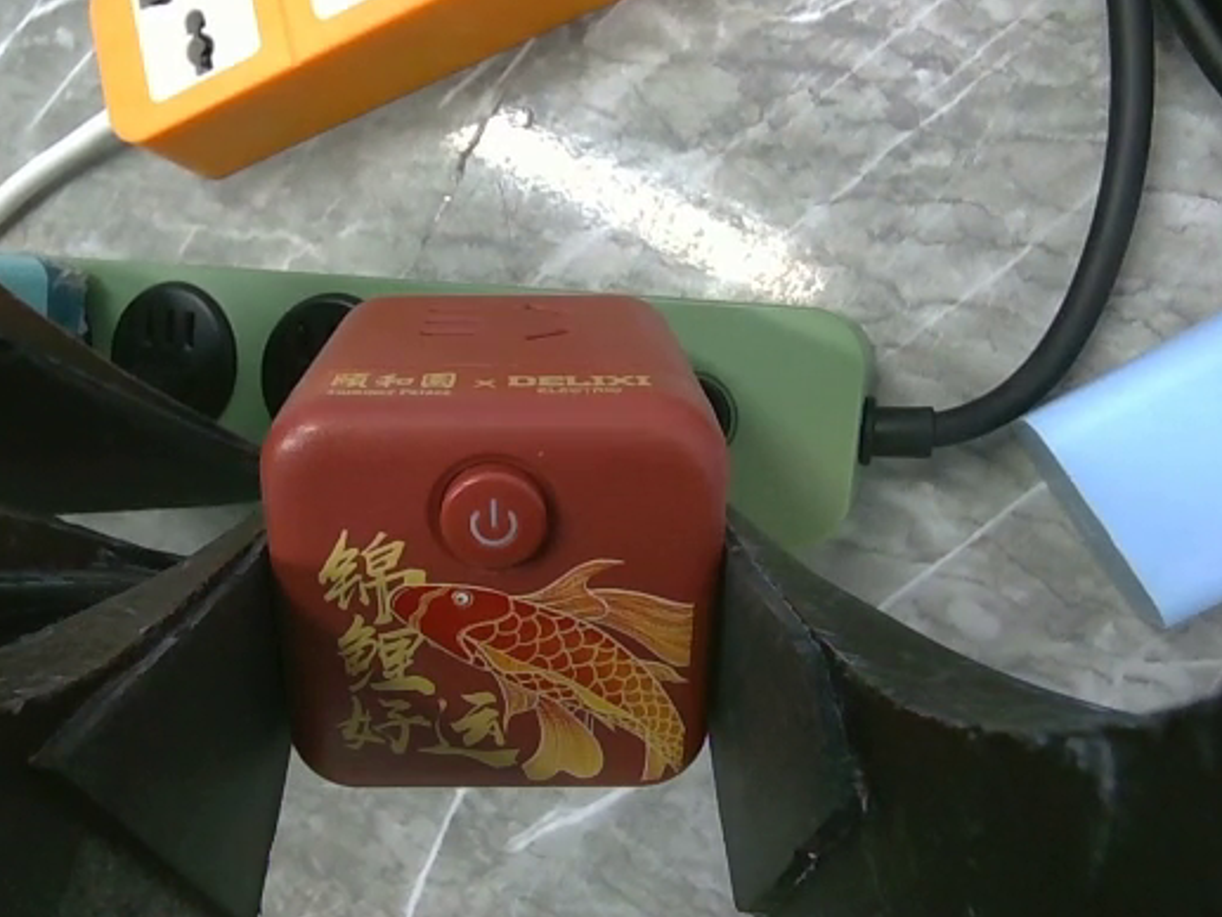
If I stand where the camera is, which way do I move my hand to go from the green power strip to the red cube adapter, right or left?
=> left
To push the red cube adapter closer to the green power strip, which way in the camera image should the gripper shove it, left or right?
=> right
